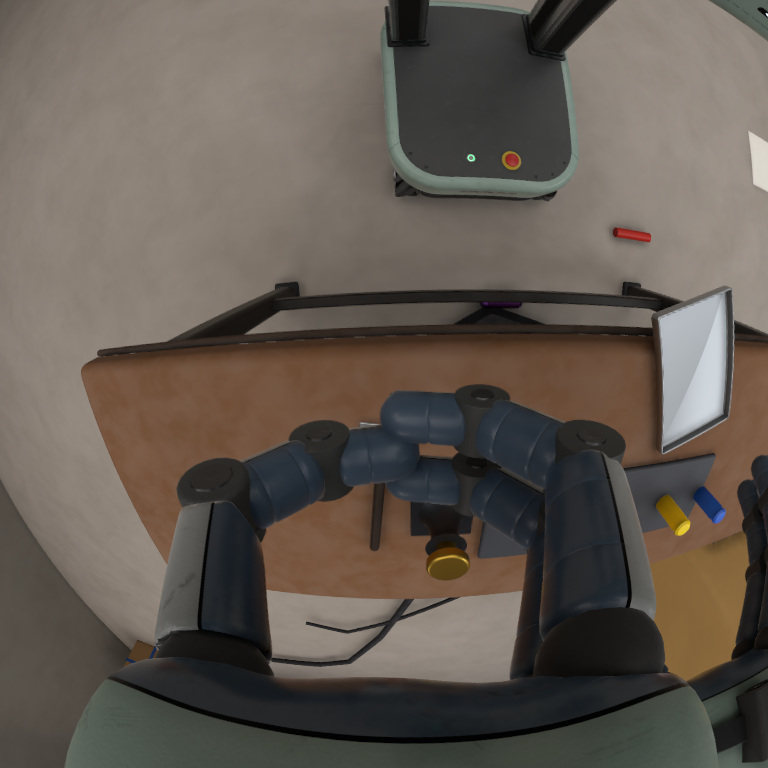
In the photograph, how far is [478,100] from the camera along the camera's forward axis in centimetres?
62.6

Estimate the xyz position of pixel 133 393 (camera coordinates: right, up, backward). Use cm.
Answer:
(-30.1, -1.1, -35.3)

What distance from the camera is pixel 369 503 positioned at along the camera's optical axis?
39.1 centimetres

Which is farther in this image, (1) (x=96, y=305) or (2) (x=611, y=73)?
(1) (x=96, y=305)

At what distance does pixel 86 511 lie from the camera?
1671mm

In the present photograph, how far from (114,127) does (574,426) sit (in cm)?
167.2

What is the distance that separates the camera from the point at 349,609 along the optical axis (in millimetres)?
1768

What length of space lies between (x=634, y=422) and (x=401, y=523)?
11.82 inches

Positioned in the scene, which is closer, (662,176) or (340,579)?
(340,579)

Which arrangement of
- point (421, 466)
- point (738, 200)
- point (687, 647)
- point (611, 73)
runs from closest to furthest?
1. point (421, 466)
2. point (687, 647)
3. point (611, 73)
4. point (738, 200)

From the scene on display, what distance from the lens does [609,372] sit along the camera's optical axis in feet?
1.032

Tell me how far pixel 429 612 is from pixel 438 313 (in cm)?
167.6

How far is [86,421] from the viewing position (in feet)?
4.485

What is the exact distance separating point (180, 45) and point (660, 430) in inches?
68.00

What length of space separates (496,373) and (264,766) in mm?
330

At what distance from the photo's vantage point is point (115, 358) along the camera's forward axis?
14.10 inches

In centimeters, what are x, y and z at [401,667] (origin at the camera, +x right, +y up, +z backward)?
(13.4, -217.6, -211.8)

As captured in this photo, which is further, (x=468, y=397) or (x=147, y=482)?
(x=147, y=482)

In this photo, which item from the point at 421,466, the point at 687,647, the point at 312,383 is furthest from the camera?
the point at 687,647

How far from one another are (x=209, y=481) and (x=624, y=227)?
1.333 meters

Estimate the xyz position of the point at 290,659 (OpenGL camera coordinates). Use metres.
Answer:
(-0.750, -2.210, -2.181)

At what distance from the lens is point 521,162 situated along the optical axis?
68.0 cm

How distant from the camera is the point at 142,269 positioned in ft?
3.509
